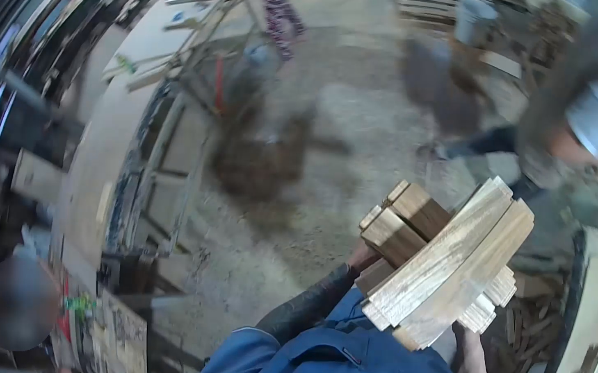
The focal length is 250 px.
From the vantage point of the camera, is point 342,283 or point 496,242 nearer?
point 496,242

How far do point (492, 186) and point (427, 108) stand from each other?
160.6 cm

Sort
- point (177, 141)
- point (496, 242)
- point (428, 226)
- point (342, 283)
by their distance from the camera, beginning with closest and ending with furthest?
point (496, 242)
point (428, 226)
point (342, 283)
point (177, 141)

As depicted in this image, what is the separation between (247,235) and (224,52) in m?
1.730

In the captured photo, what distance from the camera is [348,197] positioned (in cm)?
156.3

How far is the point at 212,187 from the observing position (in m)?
1.871

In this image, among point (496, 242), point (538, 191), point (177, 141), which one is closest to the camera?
point (496, 242)

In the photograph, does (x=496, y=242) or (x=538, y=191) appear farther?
(x=538, y=191)

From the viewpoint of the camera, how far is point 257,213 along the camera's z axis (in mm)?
1700

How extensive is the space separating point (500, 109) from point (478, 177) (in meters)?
0.664

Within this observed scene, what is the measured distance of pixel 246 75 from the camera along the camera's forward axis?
6.990 feet

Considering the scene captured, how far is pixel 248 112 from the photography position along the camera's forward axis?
2019 mm

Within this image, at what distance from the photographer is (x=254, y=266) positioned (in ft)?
5.273

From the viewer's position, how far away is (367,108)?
182.2cm

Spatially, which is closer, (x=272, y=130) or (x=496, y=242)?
(x=496, y=242)

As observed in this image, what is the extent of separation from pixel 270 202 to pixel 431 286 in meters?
1.525

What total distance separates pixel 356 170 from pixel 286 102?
867 mm

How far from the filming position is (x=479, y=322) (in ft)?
0.768

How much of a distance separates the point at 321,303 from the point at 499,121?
6.196 ft

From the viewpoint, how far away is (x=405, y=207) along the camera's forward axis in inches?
12.19

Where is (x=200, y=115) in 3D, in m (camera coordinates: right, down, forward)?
(-0.859, -0.600, 1.984)

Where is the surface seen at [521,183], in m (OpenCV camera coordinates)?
(0.915, -0.018, 0.740)

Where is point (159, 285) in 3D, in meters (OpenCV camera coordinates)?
(-1.157, 0.775, 1.696)
